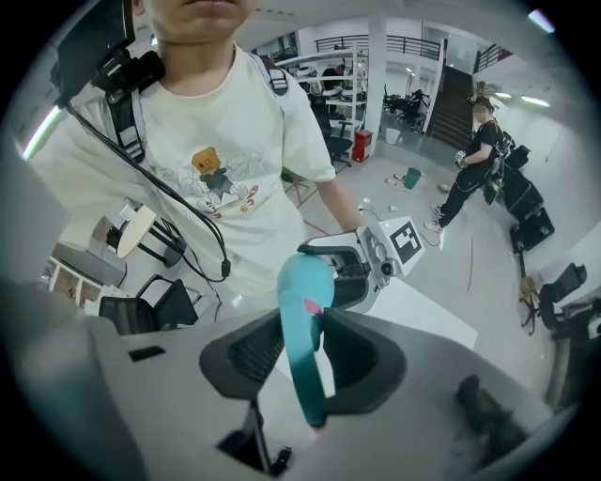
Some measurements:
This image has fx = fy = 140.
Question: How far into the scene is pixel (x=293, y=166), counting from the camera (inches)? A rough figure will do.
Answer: 13in

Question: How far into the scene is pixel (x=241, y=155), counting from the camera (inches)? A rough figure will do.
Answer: 9in

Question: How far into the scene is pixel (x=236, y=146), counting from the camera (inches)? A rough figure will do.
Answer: 8in

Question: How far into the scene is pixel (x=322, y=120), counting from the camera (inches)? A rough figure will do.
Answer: 69in

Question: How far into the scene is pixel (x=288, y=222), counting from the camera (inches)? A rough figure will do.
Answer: 15in

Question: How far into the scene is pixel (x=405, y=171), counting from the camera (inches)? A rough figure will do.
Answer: 84in

